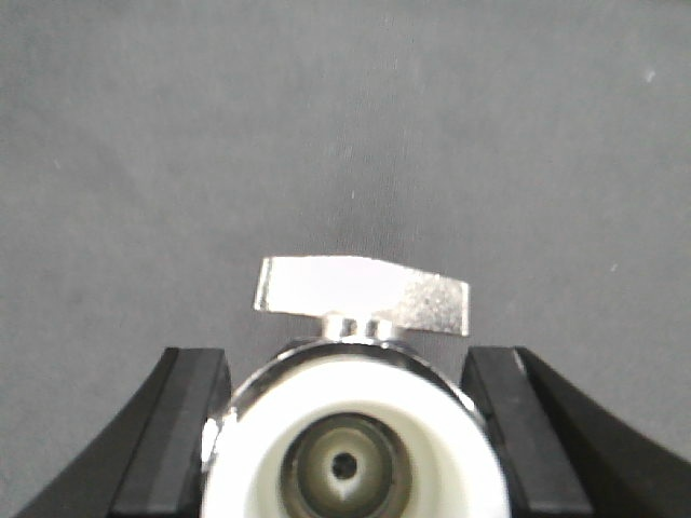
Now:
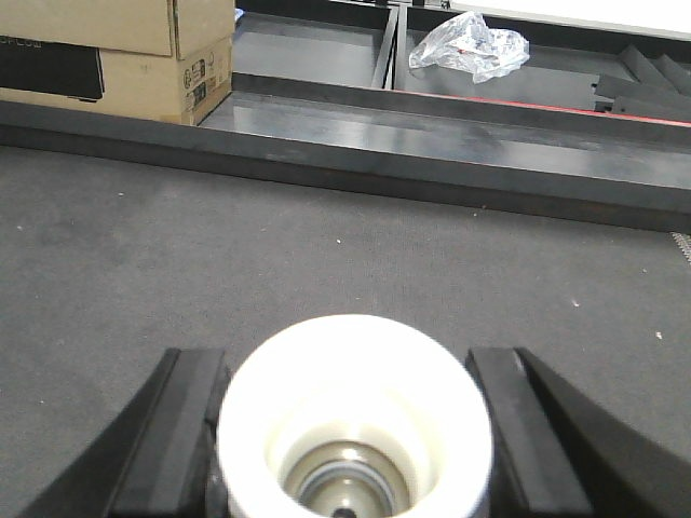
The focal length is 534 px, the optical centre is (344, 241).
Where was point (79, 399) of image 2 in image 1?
[96, 162]
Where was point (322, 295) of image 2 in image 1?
[354, 58]
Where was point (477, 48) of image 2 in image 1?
out of view
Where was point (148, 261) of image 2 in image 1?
[154, 14]
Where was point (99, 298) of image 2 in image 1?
[104, 55]
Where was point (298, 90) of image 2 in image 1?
out of view
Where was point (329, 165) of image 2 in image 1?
out of view
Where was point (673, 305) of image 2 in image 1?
out of view
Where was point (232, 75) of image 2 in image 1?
out of view
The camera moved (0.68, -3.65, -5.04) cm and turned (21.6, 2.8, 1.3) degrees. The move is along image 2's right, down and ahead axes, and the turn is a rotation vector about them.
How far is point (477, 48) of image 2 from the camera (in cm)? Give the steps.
Same point in image 1: out of view, so can't triangulate
Depth ~ 146.3 cm
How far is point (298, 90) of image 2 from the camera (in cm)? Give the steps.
Same point in image 1: out of view, so can't triangulate
Depth ~ 101.2 cm
